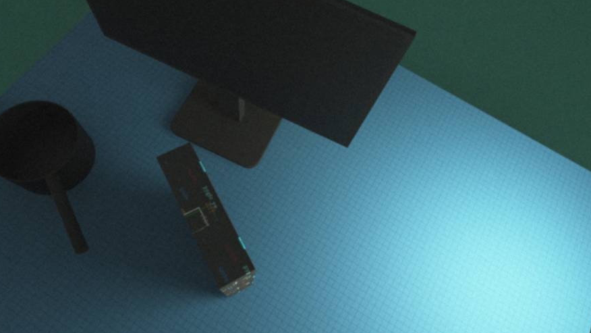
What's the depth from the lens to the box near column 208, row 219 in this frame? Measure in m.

It's 0.534 meters away.

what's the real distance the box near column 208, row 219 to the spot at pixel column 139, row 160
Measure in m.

~0.399 meters

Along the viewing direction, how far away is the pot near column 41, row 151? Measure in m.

Around 0.832 meters.

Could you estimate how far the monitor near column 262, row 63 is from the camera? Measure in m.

The monitor near column 262, row 63 sits about 0.638 meters away.

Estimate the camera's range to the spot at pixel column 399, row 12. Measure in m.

It's about 2.116 meters away.

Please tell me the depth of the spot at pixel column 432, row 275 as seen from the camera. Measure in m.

It's 0.841 meters away.

